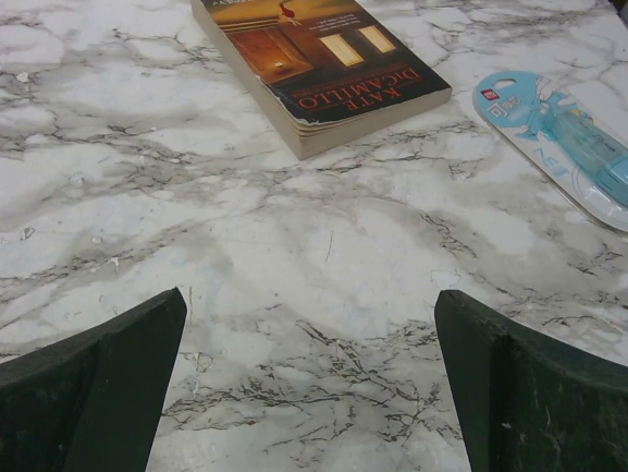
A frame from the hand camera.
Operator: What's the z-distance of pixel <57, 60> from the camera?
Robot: 0.344 m
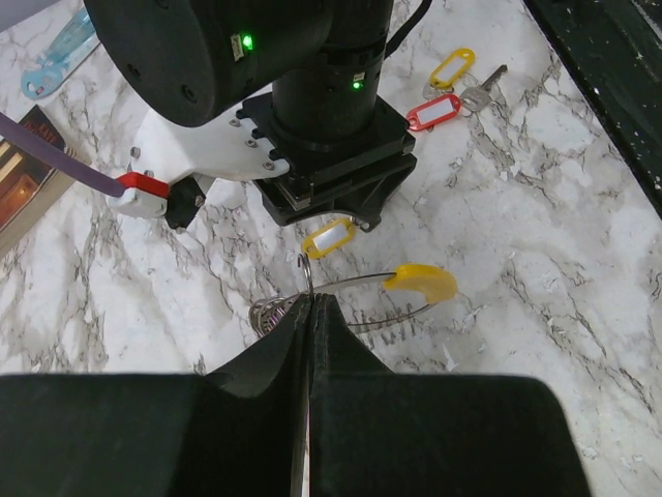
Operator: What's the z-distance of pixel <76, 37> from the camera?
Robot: 0.525 m
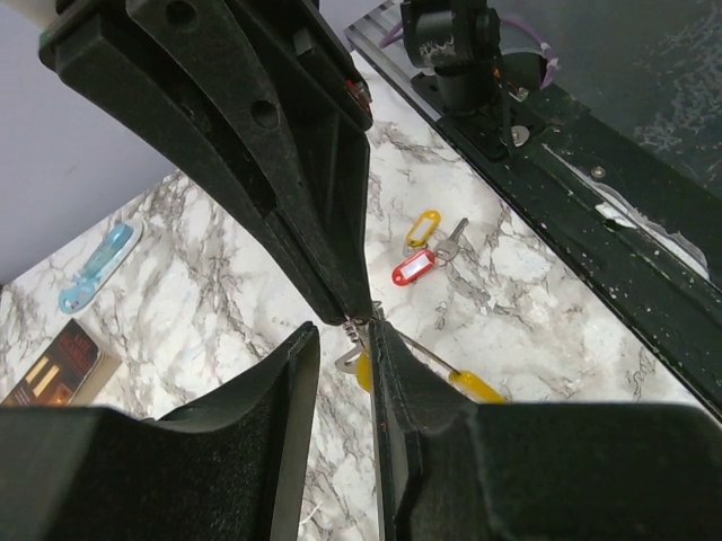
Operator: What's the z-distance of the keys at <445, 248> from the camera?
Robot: 0.447 m
